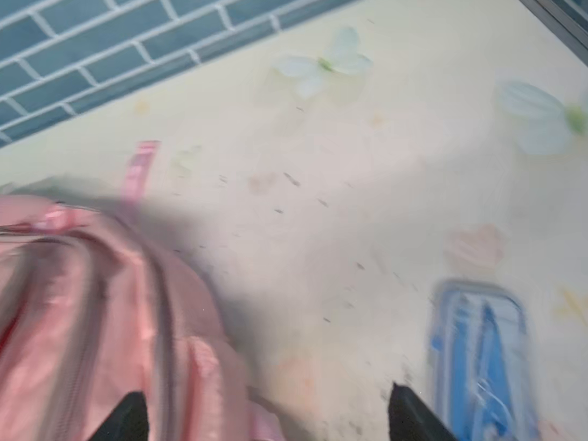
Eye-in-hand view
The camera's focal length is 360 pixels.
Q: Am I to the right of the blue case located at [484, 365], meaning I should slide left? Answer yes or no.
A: no
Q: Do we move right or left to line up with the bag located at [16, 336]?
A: left
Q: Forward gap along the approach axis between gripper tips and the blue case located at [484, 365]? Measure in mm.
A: 103 millimetres
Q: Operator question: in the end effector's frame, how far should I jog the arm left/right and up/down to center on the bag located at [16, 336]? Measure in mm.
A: left: 154 millimetres / down: 89 millimetres
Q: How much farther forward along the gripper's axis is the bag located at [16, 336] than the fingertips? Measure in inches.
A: 4.3 inches
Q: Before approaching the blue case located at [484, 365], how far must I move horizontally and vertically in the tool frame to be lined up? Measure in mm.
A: right: 147 millimetres / down: 110 millimetres
